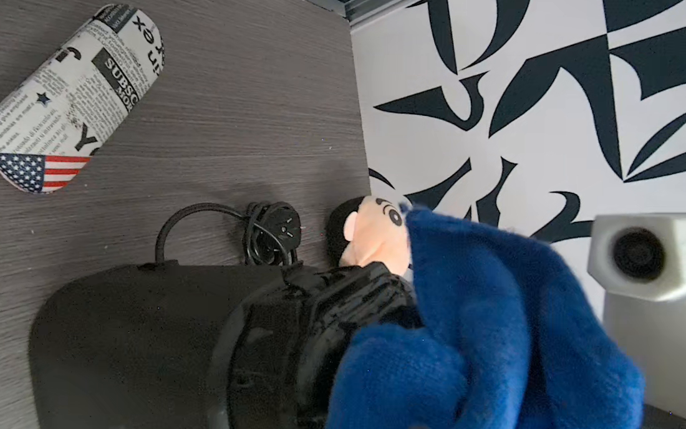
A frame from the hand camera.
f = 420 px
**Find the depth of the newspaper-print case at [74, 103]. Answer in inches. Number only.**
10.0

**please estimate depth for the blue cloth at [491, 374]
Answer in inches. Number only.**
4.2

**What depth would a depth sensor at the camera report for the point at [70, 421] in inches? Number only.**
8.6

**Report the depth value at the point at [618, 134]. Answer in inches. Number only.**
22.3

**What distance is the point at [583, 325] from the camera at in inches? Number only.**
4.4

